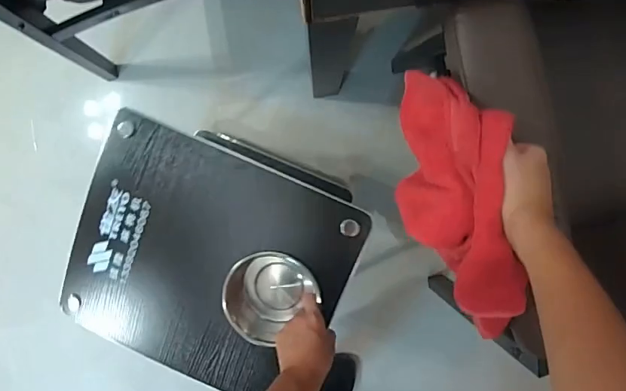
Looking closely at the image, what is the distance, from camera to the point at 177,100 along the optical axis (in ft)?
3.75

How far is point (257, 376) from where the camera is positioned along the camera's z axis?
2.102ft

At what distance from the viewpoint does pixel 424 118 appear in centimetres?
44.7

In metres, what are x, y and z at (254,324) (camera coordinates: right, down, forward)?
(-0.084, 0.177, 0.626)

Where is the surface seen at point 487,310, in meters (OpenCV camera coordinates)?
(0.161, 0.107, 0.398)

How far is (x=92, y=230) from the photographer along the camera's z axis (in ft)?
2.06

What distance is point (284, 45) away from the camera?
1.12 meters

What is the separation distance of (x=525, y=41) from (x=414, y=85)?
4.91 inches

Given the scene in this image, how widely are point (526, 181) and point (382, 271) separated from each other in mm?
867

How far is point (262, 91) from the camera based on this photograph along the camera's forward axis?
114.9 cm

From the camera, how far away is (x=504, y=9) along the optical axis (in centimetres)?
41.4

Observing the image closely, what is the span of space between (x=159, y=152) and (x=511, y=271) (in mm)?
475

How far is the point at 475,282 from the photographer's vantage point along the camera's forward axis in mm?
393

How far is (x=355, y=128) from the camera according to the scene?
45.04 inches

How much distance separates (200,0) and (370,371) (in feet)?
3.59

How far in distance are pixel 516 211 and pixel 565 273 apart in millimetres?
77

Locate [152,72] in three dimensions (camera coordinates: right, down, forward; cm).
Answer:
(-42.4, -32.1, 113.1)

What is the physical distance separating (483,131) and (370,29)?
81.7cm
